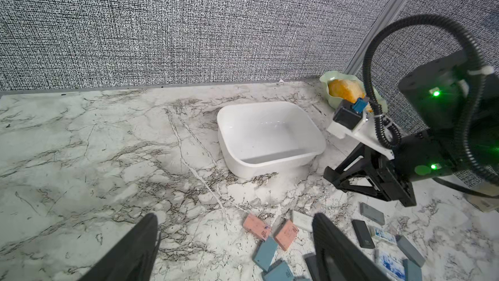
wrist frame vert delta from the gripper axis to the black eraser at (x=359, y=224): 0.265 meters down
fingertips to the pink eraser at (x=254, y=224): 0.041 meters right, then 0.227 meters down, then 0.155 meters forward
approach-axis distance from the jaw tips to the black eraser at (x=359, y=224): 0.180 meters
